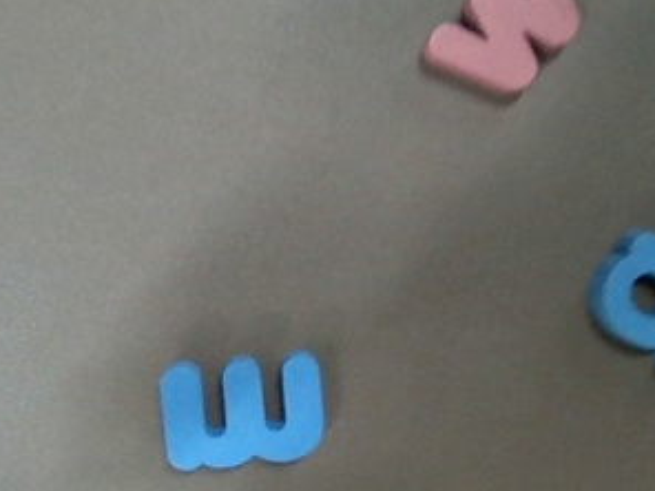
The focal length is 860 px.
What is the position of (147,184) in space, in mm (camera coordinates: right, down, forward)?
(-42, -14, 197)

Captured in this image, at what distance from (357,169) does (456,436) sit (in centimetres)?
6.8

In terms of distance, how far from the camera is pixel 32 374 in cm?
19.7

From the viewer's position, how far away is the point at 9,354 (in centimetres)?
19.6

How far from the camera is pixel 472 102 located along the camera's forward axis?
7.96 inches

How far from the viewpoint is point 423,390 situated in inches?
8.07

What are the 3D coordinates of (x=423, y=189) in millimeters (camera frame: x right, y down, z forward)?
(22, -13, 202)

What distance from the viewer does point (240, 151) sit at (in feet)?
0.650

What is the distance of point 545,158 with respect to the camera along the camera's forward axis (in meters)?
0.204

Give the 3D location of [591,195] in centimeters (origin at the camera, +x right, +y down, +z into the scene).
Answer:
(6.2, -1.2, 20.6)

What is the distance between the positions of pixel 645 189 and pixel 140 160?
0.119m

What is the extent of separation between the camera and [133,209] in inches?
7.75

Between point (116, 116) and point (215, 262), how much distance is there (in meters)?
0.041

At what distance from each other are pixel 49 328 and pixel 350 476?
7.9cm

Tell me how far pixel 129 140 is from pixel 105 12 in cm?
3.0

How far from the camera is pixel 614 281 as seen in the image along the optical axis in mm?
201

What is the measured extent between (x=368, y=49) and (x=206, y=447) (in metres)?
0.099

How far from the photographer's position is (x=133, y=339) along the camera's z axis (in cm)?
19.8
